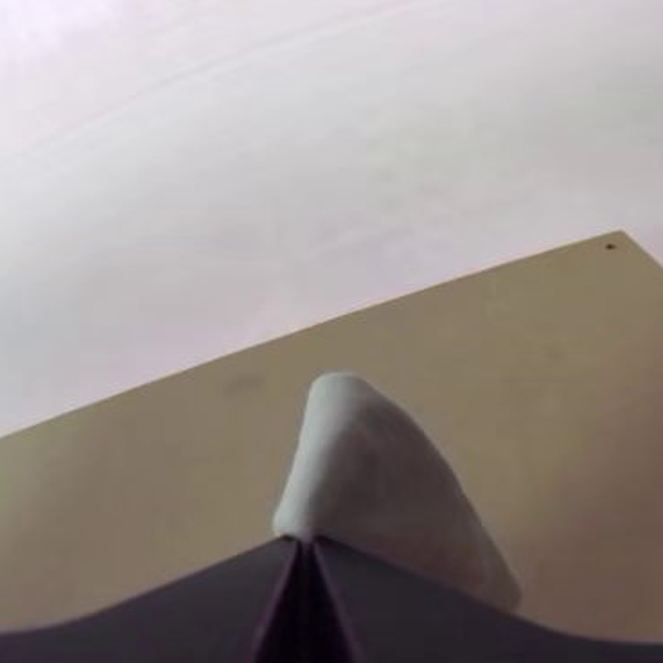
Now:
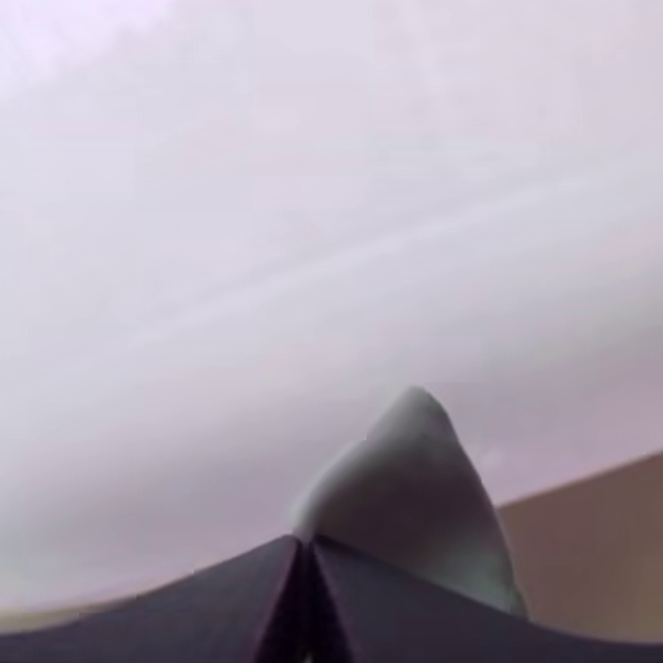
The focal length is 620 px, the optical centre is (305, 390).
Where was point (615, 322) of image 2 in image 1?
[434, 111]
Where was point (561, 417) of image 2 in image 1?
[389, 227]
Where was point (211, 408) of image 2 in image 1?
[10, 213]
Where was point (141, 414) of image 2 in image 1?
out of view
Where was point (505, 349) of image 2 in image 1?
[308, 136]
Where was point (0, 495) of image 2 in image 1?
out of view
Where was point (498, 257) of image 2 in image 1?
[286, 33]
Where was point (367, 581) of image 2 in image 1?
on the gripper
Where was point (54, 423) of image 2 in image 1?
out of view
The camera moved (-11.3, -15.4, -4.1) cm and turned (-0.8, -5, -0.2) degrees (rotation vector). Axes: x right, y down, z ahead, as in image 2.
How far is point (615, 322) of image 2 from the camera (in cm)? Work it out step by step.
In image 1: (434, 111)
Lens distortion: too large to triangulate
Depth ≈ 43.7 cm
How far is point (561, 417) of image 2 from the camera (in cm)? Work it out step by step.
In image 1: (389, 227)
Lens distortion: too large to triangulate
Depth ≈ 49.3 cm
